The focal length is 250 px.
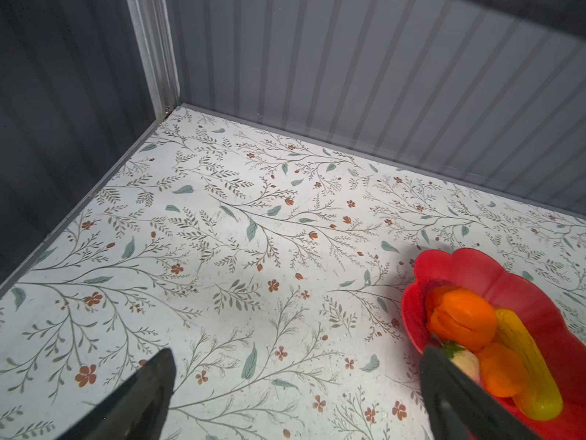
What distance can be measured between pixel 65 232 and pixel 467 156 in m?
0.749

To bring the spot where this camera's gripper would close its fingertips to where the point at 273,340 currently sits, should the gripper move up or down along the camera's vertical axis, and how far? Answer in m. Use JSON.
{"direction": "down", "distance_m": 0.083}

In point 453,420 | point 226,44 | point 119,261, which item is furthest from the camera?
point 226,44

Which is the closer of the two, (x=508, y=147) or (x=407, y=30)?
(x=407, y=30)

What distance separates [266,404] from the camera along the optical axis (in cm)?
25.8

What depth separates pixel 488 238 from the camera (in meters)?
0.469

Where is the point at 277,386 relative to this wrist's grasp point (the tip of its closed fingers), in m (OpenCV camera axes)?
(-0.017, 0.118, 0.175)

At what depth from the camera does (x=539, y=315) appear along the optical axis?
340 mm

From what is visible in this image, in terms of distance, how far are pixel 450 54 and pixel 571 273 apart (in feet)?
1.450

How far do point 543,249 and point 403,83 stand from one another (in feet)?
1.356

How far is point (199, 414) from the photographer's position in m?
0.244

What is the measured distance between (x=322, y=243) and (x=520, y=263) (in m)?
0.377

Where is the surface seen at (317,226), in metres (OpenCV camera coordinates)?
(0.041, 0.011, 0.409)

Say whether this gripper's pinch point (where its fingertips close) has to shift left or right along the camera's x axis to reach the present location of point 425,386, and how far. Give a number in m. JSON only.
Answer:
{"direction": "right", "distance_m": 0.048}

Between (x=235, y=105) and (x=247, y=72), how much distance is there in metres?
0.078

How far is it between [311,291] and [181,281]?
171 mm

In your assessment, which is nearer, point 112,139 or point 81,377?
point 81,377

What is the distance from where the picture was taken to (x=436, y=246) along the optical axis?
0.433 m

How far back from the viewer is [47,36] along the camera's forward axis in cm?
30.9

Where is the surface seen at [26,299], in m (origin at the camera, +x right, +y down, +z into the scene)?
(-0.293, 0.081, 0.275)

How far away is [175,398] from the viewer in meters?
0.248

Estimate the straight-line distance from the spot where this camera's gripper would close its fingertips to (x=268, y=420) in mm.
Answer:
211

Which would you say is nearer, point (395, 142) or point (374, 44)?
point (374, 44)

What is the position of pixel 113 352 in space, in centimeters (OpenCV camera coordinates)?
(-18.8, 12.9, 26.1)

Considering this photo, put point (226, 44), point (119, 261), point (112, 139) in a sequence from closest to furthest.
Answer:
1. point (119, 261)
2. point (112, 139)
3. point (226, 44)

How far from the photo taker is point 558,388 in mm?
300

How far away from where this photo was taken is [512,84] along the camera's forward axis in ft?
1.461
